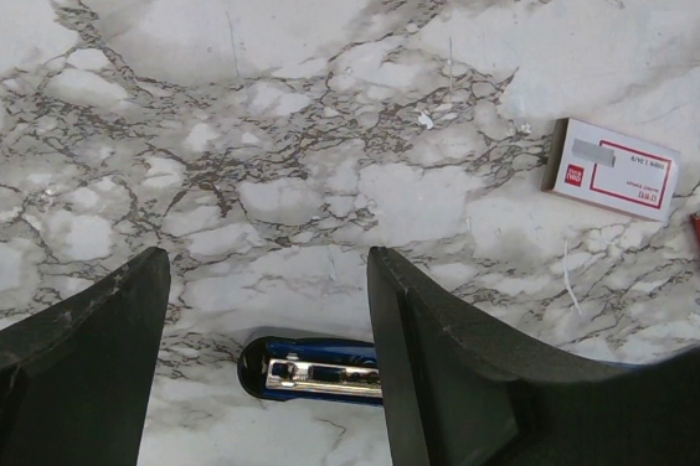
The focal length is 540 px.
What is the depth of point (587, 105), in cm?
28.5
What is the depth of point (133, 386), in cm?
11.2
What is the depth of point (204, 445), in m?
0.253
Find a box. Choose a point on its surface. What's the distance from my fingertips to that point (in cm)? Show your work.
Where the fingertips would meet: pixel (270, 258), depth: about 14.9 cm
Box: pixel (611, 171), depth: about 27.6 cm
Forward = object depth - fingertip depth = 27.6 - 14.9 = 12.7 cm
Right of the fingertips: about 17.0 cm
Down from the fingertips: about -2.9 cm
Straight-line distance = sqrt(forward^2 + right^2 + down^2) = sqrt(12.7^2 + 17.0^2 + (-2.9)^2) = 21.4 cm
